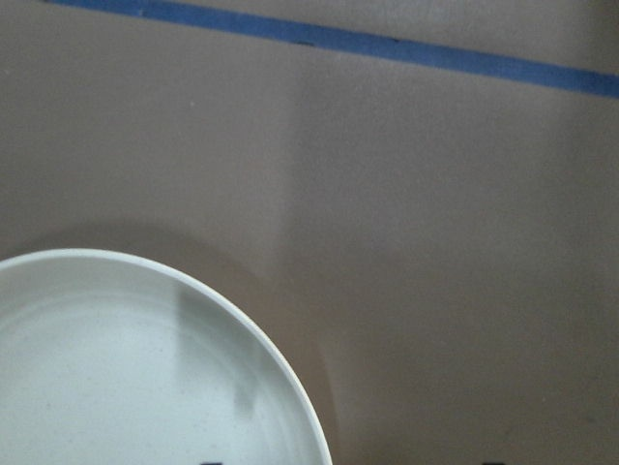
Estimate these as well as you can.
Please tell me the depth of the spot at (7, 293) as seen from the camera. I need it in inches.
7.2 inches or so.
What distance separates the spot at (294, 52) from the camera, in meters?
Depth: 0.201 meters.
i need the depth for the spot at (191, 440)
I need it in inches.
Roughly 7.3 inches from the viewpoint.
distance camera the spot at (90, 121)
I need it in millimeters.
The depth is 205 millimeters.
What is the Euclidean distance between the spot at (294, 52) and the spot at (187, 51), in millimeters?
That's roughly 49 millimeters.
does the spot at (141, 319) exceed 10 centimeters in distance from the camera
yes
